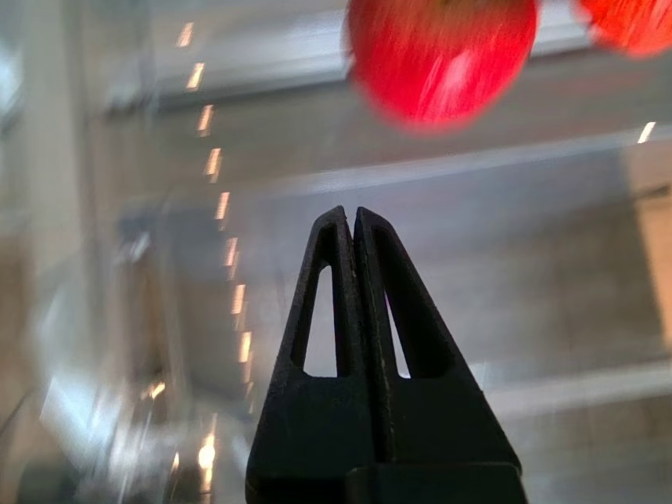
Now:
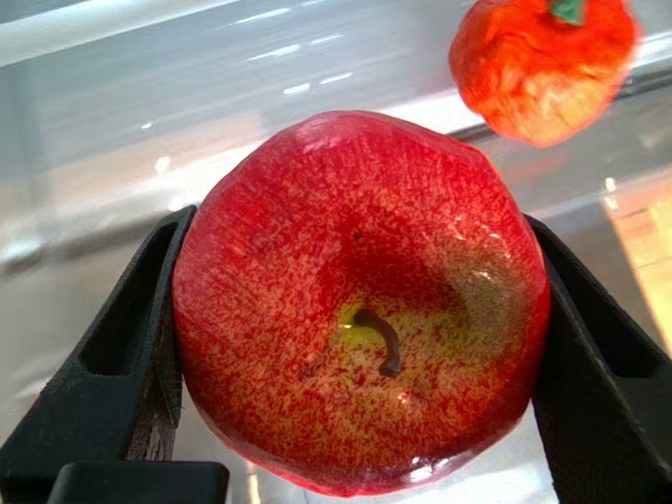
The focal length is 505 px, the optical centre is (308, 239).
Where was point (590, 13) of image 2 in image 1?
out of view
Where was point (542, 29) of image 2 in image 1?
out of view
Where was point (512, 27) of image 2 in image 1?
out of view
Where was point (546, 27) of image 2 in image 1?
out of view
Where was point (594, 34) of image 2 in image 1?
out of view
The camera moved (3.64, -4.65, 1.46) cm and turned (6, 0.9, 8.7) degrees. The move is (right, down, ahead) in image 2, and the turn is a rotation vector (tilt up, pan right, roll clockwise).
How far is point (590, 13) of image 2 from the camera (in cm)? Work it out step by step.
Same point in image 1: out of view, so can't triangulate
Depth ≈ 20.6 cm
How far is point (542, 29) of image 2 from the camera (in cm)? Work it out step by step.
Same point in image 1: out of view, so can't triangulate
Depth ≈ 20.5 cm
